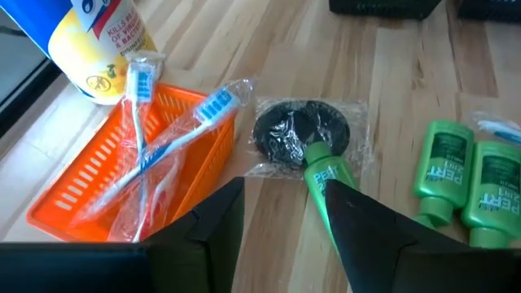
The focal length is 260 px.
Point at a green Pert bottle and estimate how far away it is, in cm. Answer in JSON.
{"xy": [328, 167], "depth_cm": 22.8}
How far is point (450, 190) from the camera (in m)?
0.214
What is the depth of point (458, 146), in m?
0.231
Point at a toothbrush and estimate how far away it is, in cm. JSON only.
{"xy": [221, 102], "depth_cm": 21.9}
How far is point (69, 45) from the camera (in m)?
0.247
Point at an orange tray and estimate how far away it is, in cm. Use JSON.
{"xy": [91, 171], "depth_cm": 23.2}
